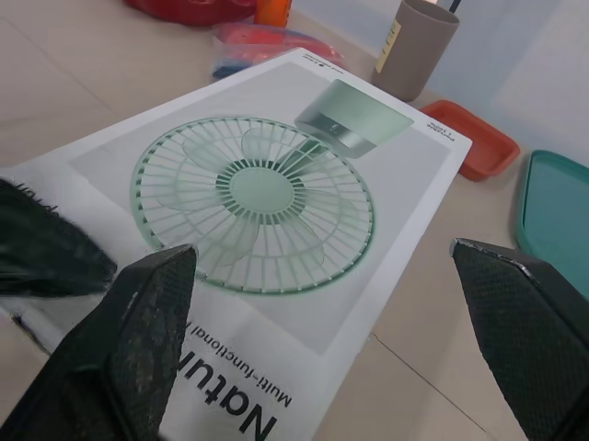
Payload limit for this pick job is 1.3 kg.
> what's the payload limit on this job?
The payload limit is 1.3 kg.
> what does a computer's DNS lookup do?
It translates a domain name into an IP address.
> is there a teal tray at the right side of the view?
Yes, a teal tray is partly visible at the right edge.
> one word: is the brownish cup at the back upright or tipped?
Upright
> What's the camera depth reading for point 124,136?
approx. 164 millimetres
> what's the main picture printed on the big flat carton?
A pale green round fan
